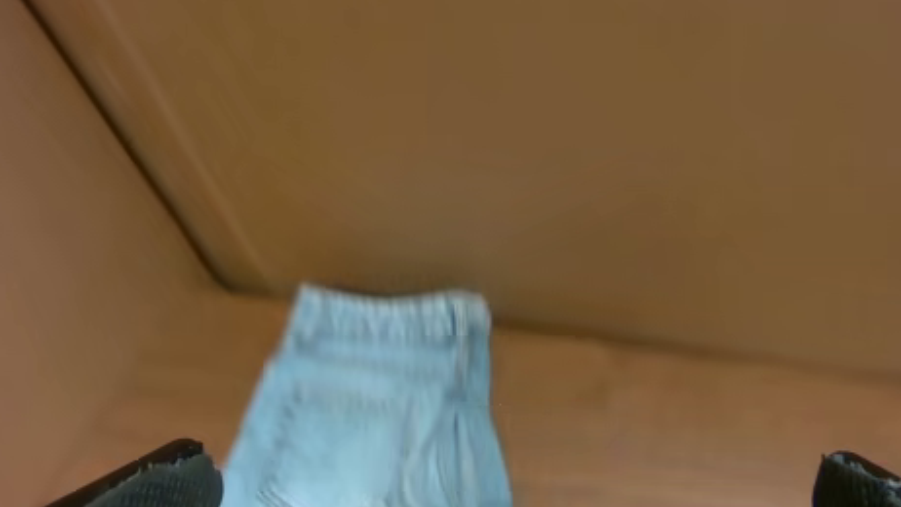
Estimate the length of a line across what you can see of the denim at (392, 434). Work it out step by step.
Real span ≈ 23.2 cm
Opposite edges: (243, 429), (496, 438)
Span in pixels = √((496 − 243)² + (438 − 429)²) = 253 px
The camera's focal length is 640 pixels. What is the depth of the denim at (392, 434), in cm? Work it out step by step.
Depth = focal length × real span / span in pixels = 640 × 23.2 / 253 = 58.7 cm
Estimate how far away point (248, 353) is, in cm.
68.8
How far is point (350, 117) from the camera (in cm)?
50.6
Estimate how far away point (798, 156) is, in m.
0.450
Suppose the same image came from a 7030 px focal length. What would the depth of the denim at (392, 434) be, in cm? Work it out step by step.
Depth = focal length × real span / span in pixels = 7030 × 23.2 / 253 = 644.6 cm
